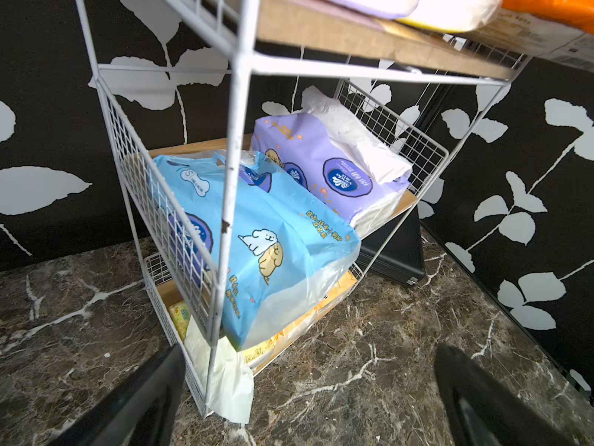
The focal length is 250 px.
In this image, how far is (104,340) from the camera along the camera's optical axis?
36.5 cm

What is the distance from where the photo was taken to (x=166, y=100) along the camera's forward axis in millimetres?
366

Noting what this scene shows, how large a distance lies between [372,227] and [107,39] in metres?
0.35

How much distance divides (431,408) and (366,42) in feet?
1.71

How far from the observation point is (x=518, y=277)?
0.63 meters

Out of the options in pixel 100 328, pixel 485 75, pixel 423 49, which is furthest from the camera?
pixel 100 328

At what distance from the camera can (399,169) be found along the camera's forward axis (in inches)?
8.45

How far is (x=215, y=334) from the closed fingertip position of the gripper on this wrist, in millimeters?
86

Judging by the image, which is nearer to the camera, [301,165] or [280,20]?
[280,20]

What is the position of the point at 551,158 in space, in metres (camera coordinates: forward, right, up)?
(0.526, 0.583, 0.137)

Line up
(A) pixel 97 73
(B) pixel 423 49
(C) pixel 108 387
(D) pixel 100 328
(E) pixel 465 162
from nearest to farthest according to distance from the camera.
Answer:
1. (B) pixel 423 49
2. (A) pixel 97 73
3. (C) pixel 108 387
4. (D) pixel 100 328
5. (E) pixel 465 162

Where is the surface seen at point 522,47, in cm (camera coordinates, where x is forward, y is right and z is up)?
(17.7, 17.4, 12.7)

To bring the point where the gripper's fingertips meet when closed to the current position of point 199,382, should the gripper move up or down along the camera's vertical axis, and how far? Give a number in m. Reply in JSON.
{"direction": "down", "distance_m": 0.125}

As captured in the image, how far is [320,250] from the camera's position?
6.78 inches

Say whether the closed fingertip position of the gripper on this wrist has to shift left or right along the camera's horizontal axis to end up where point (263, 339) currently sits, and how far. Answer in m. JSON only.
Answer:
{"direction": "left", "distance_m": 0.027}

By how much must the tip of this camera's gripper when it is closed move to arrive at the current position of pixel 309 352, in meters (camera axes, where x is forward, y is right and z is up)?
(0.325, 0.015, -0.154)

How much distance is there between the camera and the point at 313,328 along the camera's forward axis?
44.9 centimetres

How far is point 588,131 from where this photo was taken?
47.0 cm

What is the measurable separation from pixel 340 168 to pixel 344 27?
142 mm

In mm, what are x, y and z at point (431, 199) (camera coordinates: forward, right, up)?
(785, 442, 74)

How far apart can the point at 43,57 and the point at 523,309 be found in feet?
3.35

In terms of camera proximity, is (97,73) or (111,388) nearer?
(97,73)

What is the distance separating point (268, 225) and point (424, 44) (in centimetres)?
12.5

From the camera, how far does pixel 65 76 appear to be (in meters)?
0.30

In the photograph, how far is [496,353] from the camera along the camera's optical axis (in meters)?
0.51

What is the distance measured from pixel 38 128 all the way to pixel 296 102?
0.36 meters

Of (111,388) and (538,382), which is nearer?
(111,388)
